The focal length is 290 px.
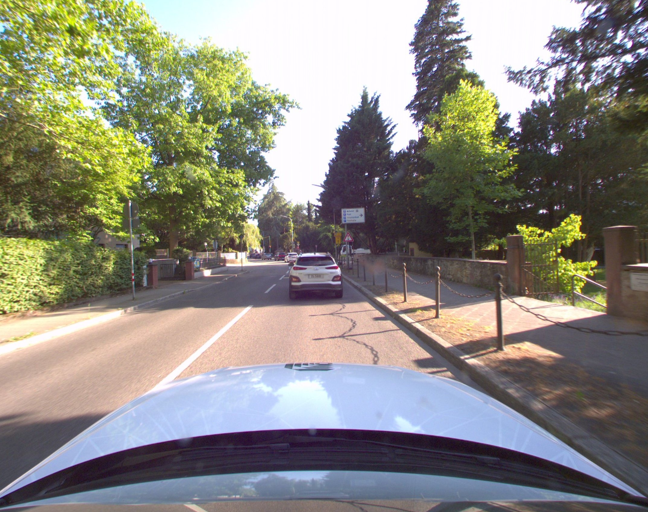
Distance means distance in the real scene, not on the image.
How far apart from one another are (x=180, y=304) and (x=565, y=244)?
44.3 feet

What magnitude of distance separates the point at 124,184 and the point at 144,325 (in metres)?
6.84

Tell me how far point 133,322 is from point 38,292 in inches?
131

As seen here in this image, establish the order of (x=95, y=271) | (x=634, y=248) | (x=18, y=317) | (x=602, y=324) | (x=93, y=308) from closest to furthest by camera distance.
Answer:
(x=602, y=324), (x=634, y=248), (x=18, y=317), (x=93, y=308), (x=95, y=271)

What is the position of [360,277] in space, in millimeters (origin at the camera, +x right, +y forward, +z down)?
(1874, 15870, 1151)

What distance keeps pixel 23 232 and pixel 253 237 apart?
32988 millimetres

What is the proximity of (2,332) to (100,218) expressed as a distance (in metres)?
6.50

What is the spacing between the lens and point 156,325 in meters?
6.56

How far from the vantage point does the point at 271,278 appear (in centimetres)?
1805

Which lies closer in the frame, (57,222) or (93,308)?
(93,308)

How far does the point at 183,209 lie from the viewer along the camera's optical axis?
21.0 m

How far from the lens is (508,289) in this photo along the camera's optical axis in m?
8.59

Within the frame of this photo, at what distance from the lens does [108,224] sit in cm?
1129

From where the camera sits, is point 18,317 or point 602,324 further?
point 18,317

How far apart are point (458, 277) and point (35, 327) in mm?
12910

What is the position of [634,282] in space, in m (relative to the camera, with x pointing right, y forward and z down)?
(5.27, 5.37, 0.44)

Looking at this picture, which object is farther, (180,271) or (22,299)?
(180,271)

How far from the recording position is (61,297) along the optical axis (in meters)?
8.39

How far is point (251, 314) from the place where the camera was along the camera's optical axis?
24.3 feet

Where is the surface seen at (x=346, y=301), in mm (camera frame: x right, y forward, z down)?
(661, 9196, 1386)

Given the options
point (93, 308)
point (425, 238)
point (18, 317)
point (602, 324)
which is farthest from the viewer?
point (425, 238)

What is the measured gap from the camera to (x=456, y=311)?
669 centimetres

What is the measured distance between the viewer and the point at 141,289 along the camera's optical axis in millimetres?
12471
